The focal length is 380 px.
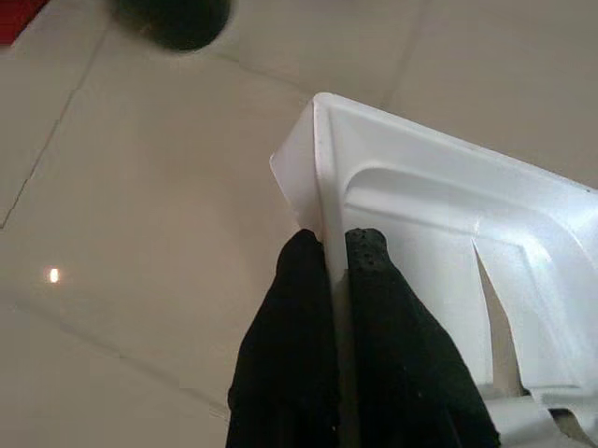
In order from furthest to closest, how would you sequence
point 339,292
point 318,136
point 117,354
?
point 117,354, point 318,136, point 339,292

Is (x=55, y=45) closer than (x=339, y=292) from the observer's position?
No

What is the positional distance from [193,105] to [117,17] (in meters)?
0.269

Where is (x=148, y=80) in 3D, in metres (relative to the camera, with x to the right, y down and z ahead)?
(-0.313, -0.297, 0.765)

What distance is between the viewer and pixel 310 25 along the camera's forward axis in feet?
2.462

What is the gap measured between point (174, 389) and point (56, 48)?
0.737 metres

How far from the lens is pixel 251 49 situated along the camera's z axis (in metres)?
0.758

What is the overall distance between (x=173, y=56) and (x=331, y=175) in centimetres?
79.9

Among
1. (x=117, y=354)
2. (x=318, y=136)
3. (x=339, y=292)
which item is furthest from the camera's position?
(x=117, y=354)

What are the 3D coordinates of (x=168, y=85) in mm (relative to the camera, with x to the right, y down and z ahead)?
(-269, -285, 760)

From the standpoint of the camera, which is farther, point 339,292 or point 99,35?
point 99,35

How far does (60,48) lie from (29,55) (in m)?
0.068

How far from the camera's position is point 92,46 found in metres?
0.785

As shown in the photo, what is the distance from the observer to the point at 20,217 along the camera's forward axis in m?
0.731

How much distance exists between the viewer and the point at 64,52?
2.585 ft

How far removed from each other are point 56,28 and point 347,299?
100.2cm

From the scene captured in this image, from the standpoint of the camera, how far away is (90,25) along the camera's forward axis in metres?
0.793

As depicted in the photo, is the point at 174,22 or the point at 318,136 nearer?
the point at 318,136

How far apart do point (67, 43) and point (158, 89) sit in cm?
23.4

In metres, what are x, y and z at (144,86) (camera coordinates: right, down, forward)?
(-0.319, -0.285, 0.763)

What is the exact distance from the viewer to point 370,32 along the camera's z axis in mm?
727

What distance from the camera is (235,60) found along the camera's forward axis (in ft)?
2.489

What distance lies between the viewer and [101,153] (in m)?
0.743
